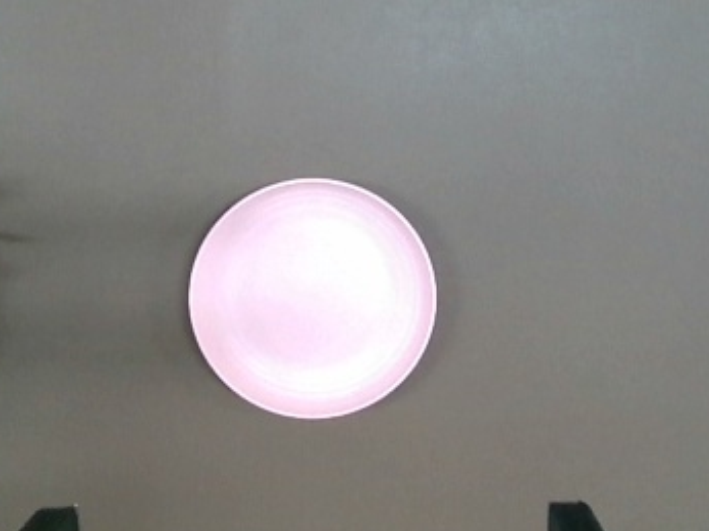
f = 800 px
**Question:** Estimate how far from the lens pixel column 134, row 193 is.
(1) 637 mm (2) 431 mm
**Answer:** 1

**Question:** Using depth, how far is pixel column 134, row 193 from pixel column 453, row 193?
(1) 362 mm (2) 257 mm
**Answer:** 2

**Question:** Quick check: how far is pixel column 277, row 400 from pixel column 507, row 439?
(1) 93 mm (2) 200 mm
**Answer:** 2

